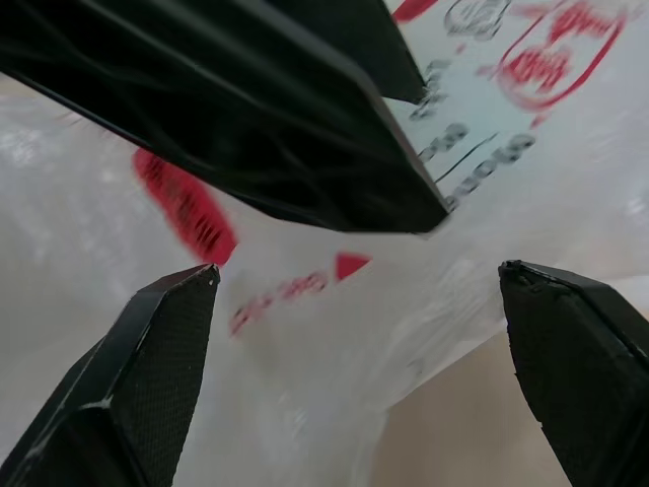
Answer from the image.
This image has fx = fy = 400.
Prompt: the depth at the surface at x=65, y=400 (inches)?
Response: 2.2 inches

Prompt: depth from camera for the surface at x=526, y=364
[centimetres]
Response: 8.6 centimetres

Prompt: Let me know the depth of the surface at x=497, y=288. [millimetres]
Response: 112 millimetres

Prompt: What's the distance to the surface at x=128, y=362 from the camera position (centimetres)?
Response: 5.9 centimetres

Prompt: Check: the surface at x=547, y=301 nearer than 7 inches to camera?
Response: yes

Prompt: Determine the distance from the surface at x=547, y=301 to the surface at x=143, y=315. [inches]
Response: 3.0 inches

